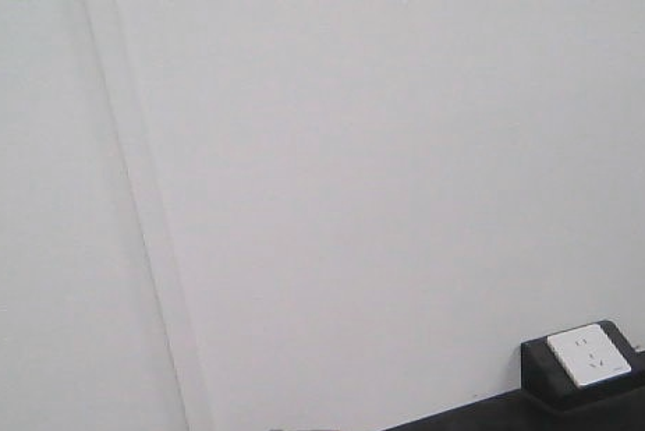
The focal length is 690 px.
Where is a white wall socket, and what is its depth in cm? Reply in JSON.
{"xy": [585, 352], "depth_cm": 93.0}
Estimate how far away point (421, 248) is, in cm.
84.3
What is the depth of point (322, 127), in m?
0.754
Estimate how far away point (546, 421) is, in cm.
87.1
